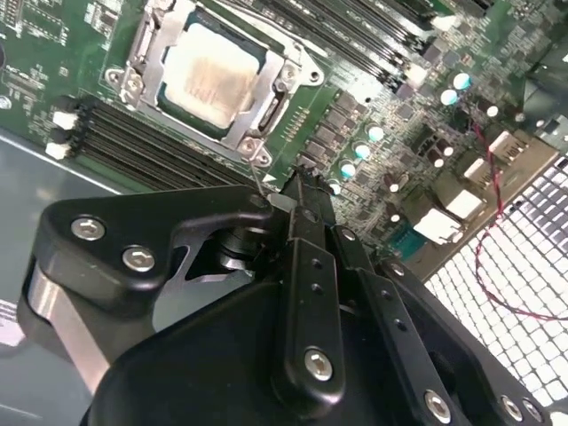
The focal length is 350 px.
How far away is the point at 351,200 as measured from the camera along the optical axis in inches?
8.90

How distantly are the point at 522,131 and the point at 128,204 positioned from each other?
0.656ft

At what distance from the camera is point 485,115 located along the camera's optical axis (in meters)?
0.190

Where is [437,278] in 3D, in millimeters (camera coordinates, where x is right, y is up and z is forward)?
(90, -39, 205)

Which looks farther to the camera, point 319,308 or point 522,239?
point 522,239

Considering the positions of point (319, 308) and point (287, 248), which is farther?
point (287, 248)

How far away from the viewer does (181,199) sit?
94mm

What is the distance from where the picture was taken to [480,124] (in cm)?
19.5

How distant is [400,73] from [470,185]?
0.075 metres

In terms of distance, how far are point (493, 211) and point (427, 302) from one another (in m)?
0.111

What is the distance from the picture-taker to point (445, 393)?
0.224 ft

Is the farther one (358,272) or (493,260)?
(493,260)

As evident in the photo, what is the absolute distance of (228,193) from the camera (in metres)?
0.106

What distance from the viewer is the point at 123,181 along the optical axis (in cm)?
22.4

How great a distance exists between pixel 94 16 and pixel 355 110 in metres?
0.143

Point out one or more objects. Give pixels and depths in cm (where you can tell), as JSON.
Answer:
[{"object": "cpu cover", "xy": [275, 74], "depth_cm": 18.2}, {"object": "thin wire lever", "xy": [258, 179]}]

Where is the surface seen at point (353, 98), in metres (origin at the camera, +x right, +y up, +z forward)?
(0.039, 0.061, 0.191)

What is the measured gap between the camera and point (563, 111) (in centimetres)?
16.8
